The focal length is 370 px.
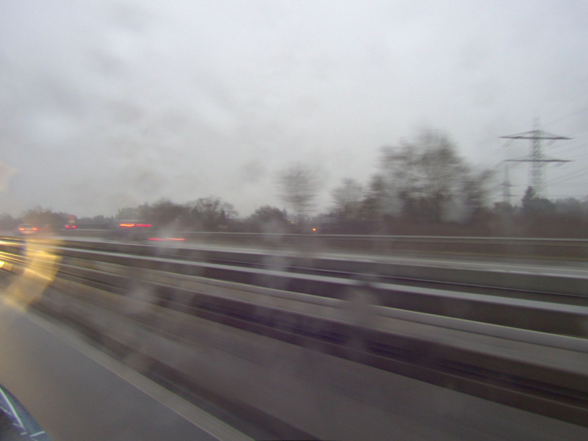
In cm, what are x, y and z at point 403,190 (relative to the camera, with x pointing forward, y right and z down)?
(3866, 1160, -308)

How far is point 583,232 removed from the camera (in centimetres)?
1586

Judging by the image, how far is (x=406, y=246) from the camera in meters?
18.4

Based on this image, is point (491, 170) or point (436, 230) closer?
point (436, 230)

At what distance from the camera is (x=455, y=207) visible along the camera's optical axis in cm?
3831

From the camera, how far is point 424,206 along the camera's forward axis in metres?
39.9

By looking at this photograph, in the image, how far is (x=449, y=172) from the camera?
3740cm

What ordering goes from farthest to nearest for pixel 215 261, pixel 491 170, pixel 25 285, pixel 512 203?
1. pixel 491 170
2. pixel 512 203
3. pixel 25 285
4. pixel 215 261

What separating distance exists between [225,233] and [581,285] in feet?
100

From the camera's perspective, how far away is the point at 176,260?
8182mm

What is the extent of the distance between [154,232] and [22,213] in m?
23.2

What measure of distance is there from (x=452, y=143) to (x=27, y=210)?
37030mm

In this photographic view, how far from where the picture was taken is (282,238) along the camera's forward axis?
78.1 ft

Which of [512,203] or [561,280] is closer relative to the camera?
[561,280]

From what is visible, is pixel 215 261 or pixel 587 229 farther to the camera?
pixel 587 229

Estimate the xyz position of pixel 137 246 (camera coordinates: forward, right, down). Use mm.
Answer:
(8626, -3641, 592)

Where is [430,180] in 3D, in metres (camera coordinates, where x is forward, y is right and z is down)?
(37.87, 14.18, -4.07)

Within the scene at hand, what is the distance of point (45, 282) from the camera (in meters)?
9.28

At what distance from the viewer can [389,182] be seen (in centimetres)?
3945

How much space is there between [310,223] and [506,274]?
2368 centimetres

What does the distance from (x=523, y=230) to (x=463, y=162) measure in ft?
63.5

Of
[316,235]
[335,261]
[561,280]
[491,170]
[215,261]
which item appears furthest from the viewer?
[491,170]

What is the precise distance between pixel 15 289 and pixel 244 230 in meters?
23.1
